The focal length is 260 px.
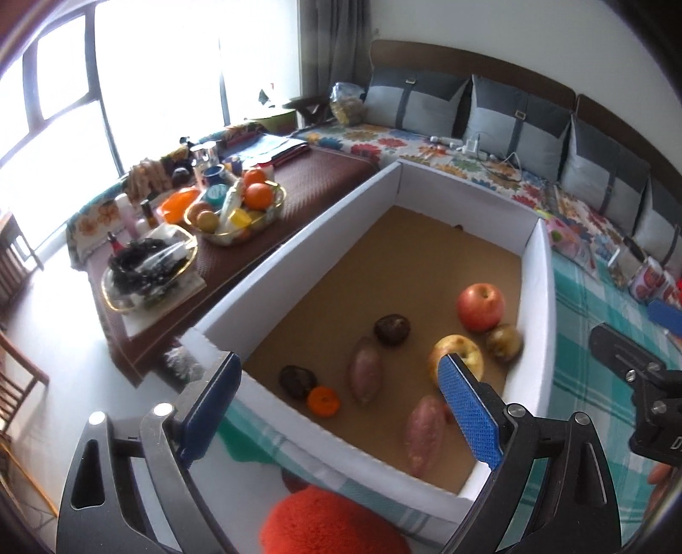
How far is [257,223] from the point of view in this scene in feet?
1.75

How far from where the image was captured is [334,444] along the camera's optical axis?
0.15 m

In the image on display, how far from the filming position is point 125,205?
0.49m

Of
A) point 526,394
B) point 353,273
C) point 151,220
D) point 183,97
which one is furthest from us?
point 183,97

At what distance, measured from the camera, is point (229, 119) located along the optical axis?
2.46 m

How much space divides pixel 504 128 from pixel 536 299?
112.6 cm

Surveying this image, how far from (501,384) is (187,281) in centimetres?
55.2

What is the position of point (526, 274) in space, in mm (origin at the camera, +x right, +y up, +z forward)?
(311, 13, 355)

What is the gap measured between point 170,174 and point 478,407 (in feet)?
3.58

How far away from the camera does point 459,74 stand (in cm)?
96.7

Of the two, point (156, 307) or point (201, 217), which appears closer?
point (156, 307)

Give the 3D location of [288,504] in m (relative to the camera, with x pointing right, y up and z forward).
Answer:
(-0.045, -0.204, 0.175)

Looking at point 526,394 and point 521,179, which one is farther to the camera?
point 521,179

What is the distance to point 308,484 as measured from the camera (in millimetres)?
204

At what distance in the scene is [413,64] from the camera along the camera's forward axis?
3.525 feet

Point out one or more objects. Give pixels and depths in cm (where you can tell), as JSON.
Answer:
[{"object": "brownish round fruit", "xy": [504, 342], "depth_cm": 26.1}, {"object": "white-walled box", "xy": [298, 238], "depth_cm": 29.4}, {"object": "red apple", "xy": [480, 308], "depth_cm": 28.4}, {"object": "yellow apple", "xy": [458, 348]}]

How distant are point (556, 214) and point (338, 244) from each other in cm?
90.3

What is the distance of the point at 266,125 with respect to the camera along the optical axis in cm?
115.6
